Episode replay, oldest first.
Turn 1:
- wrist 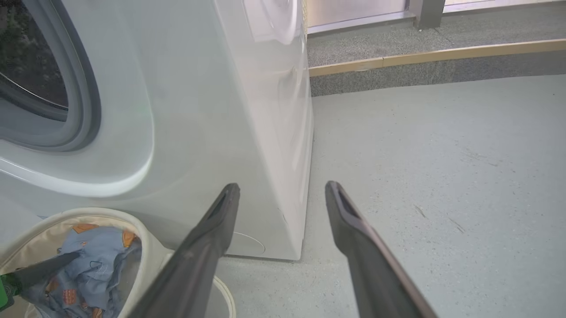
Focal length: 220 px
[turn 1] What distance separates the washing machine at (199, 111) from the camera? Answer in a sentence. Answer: The camera is 18.3 centimeters from the washing machine at (199, 111).
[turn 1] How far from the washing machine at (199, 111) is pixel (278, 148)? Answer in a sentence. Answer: My estimate is 12.0 centimeters.
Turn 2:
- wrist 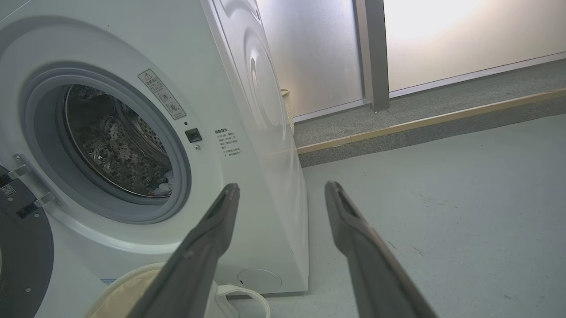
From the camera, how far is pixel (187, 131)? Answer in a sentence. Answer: It's roughly 36.5 centimeters from the lens.
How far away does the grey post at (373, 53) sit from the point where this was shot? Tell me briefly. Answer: 104.1 centimeters from the camera.
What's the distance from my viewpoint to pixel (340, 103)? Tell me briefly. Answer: Around 127.7 centimeters.
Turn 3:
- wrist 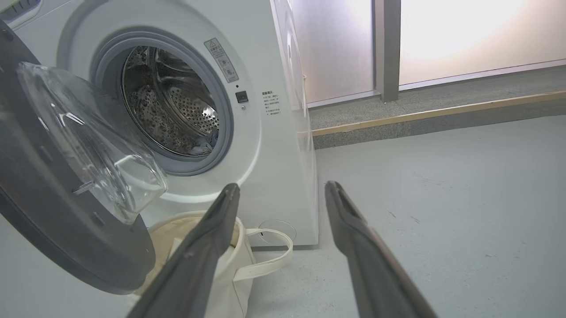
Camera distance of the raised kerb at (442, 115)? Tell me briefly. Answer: Estimated at 104.0 centimeters.
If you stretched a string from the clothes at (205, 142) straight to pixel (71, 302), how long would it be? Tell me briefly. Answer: Roughly 69.2 centimeters.
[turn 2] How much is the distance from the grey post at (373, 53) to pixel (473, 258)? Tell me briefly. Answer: About 91.7 centimeters apart.
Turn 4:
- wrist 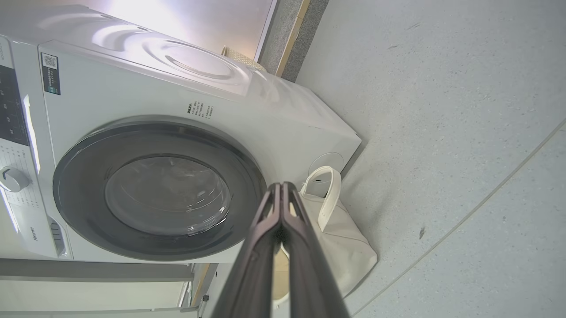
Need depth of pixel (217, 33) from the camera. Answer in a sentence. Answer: Pixel (217, 33) sits about 119.8 centimeters away.
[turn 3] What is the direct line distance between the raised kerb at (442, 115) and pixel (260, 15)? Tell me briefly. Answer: Close to 106.2 centimeters.
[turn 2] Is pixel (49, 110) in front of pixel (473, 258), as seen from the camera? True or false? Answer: True.
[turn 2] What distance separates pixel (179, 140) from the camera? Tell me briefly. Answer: 37.6 centimeters, roughly.
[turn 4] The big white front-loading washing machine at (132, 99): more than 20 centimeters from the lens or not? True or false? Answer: True.
